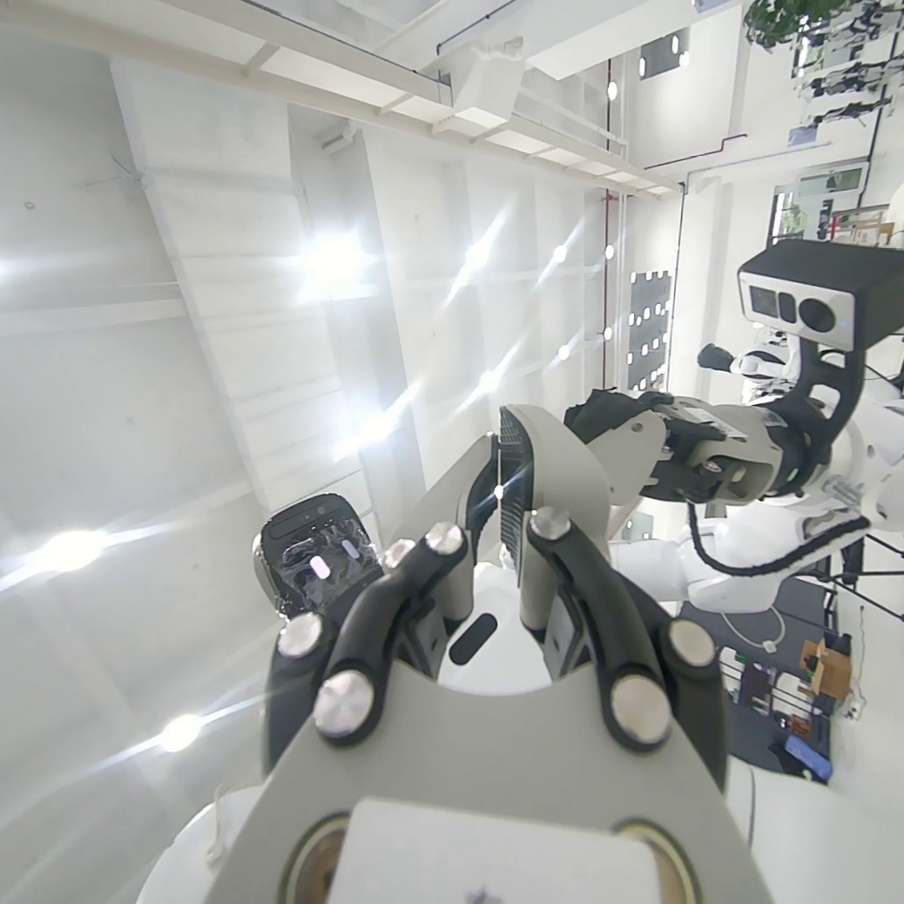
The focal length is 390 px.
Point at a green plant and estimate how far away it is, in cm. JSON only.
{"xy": [773, 23], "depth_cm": 379.5}
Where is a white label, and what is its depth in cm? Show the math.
Position in the image: (410, 860)
Endpoints: (340, 859), (653, 859)
Apparent size = 653 - 340 = 313 px
Real size ≈ 3.6 cm
Distance from the camera = focal length * real size / apparent size = 390 * 3.6 / 313 = 4.5 cm
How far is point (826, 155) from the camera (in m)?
5.47
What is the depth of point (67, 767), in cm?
347.9
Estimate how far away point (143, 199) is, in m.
3.55
